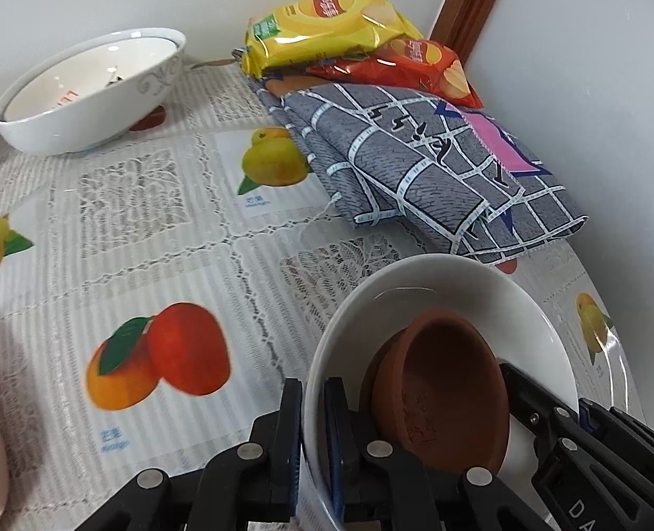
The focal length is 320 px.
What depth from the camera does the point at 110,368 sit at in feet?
0.447

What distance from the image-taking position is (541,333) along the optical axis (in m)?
0.122

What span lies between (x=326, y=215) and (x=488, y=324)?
130 mm

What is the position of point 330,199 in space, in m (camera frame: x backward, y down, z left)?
(-0.233, -0.048, -0.003)

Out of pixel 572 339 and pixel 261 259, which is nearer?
pixel 261 259

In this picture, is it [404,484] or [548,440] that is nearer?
[404,484]

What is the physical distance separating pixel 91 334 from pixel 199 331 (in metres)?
0.066

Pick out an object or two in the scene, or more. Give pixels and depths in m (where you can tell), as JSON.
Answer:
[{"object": "fruit-printed counter", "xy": [149, 256], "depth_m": 0.176}, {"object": "folded grey checked cloth", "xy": [422, 172], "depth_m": 0.174}, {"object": "large white patterned bowl", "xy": [91, 93]}, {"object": "round white ceramic bowl", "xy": [443, 282], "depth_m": 0.130}, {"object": "smaller terracotta clay bowl", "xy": [443, 392], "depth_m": 0.127}, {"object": "snack bags", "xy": [333, 30], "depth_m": 0.266}]

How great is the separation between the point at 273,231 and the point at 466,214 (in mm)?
118

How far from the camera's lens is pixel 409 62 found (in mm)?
307

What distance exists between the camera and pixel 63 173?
0.194 m

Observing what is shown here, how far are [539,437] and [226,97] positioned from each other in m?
0.358

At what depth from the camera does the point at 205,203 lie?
0.678 feet

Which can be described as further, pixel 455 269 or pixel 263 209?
pixel 263 209

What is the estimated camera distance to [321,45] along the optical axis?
10.82 inches

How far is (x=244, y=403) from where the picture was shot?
0.482 feet

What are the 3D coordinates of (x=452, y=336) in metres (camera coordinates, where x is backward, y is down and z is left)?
(-0.123, 0.028, -0.052)

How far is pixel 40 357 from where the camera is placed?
12.5 centimetres
